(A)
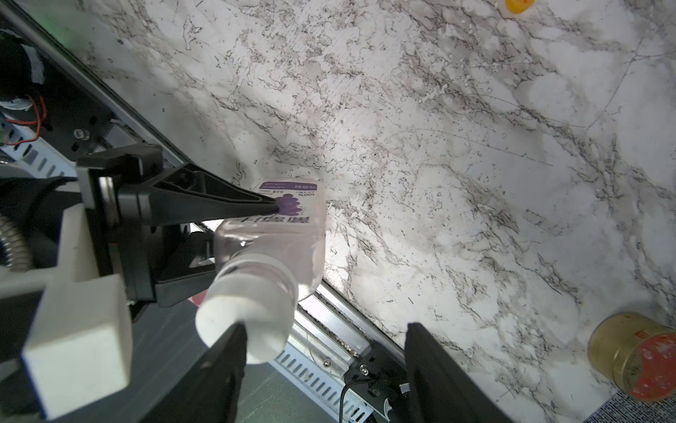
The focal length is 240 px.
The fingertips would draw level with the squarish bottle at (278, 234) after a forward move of 0.07 m.
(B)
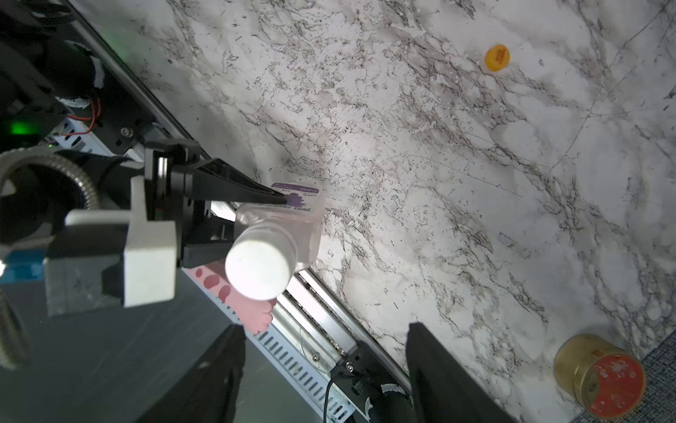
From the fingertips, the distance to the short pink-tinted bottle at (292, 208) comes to 0.12 m.
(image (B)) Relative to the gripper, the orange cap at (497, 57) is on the right.
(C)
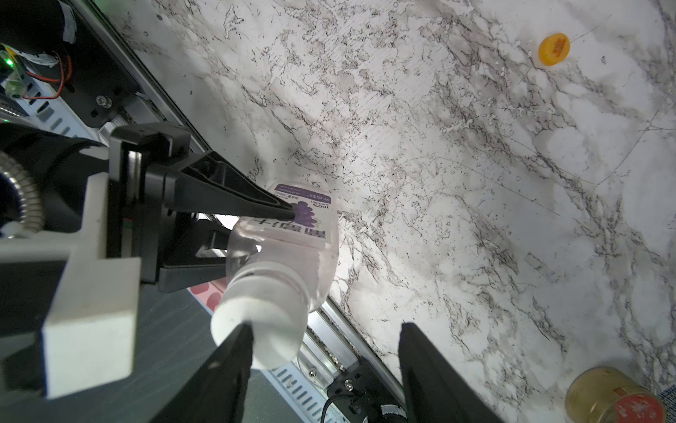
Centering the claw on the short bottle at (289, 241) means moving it 0.03 m to the left and 0.00 m up.
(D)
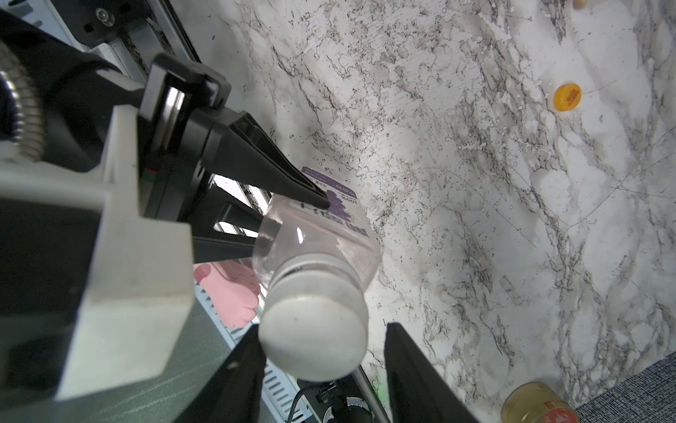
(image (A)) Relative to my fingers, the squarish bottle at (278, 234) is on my left.
